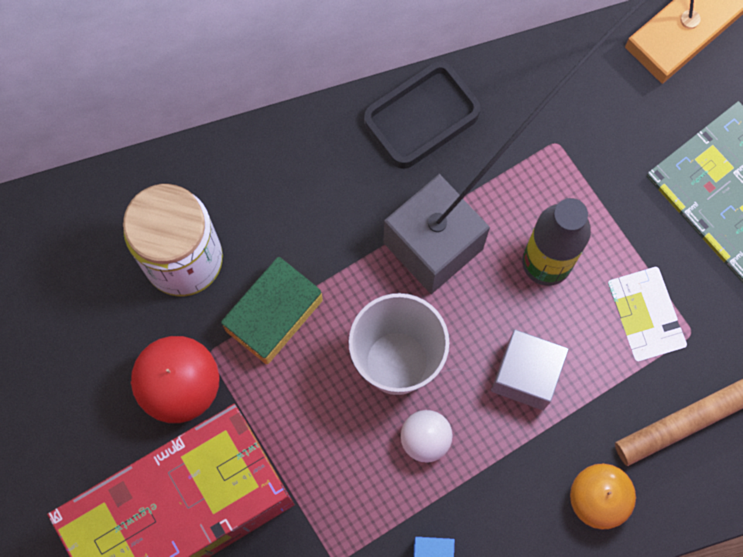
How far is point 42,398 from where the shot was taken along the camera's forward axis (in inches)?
49.15

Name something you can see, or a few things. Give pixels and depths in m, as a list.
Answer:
- jar (172, 240): 1.156 m
- cube (529, 370): 1.199 m

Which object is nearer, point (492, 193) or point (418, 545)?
point (418, 545)

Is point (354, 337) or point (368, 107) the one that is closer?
point (354, 337)

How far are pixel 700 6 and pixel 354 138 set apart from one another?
1.275 ft

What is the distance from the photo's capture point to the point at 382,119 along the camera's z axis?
1320 mm

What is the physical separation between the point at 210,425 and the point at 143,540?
0.381ft

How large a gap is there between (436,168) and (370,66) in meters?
0.39

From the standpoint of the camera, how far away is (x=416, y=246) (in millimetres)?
1203

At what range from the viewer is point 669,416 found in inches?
48.23

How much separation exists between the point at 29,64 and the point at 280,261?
37.6cm

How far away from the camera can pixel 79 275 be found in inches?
50.40

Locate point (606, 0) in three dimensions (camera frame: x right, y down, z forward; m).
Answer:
(0.313, -0.371, 1.689)

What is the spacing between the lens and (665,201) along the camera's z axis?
4.266 ft

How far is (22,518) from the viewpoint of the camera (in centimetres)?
121.9

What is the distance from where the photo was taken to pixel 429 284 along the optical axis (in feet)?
4.08

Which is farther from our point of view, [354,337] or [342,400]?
[342,400]

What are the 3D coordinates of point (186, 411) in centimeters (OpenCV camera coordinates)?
(-17.3, 12.5, 118.9)
